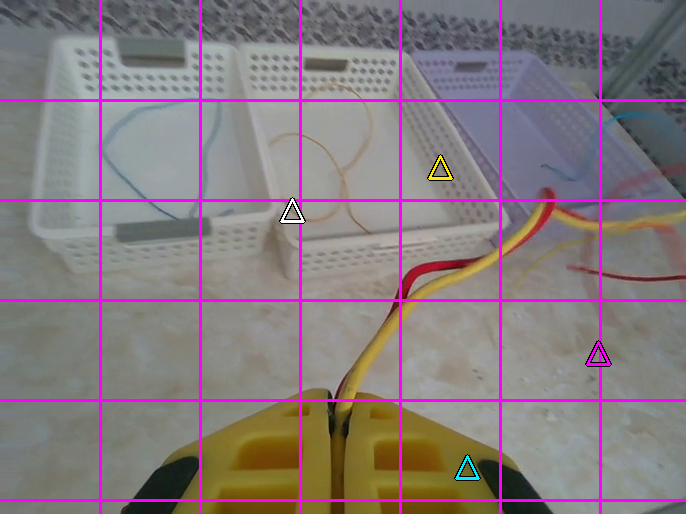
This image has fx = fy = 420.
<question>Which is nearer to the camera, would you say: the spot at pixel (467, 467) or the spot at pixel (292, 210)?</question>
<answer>The spot at pixel (467, 467) is closest.</answer>
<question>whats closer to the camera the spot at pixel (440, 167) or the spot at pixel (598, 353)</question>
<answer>Pretty sure it's the spot at pixel (598, 353).</answer>
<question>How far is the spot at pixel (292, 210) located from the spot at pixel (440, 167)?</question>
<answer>approx 8.5 inches</answer>
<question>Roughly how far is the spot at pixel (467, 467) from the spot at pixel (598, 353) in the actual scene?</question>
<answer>Straight line: 20.8 inches.</answer>
